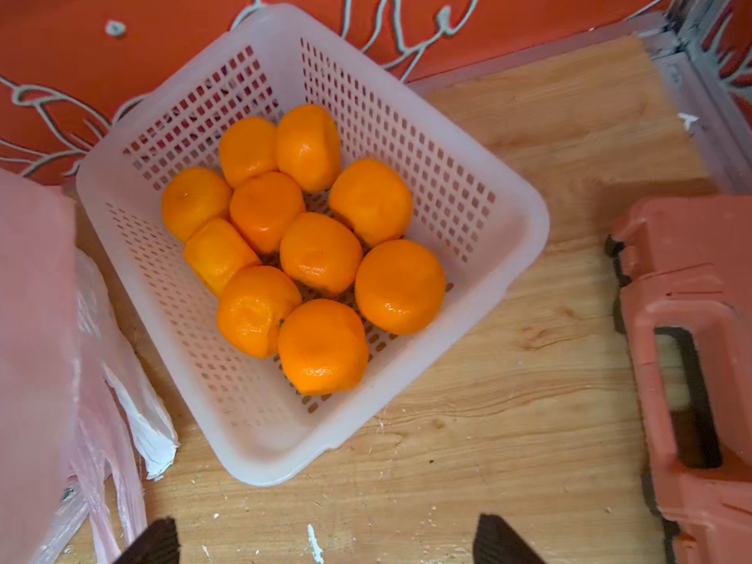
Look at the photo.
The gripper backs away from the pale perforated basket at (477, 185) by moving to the left.
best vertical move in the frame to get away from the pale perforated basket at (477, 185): down
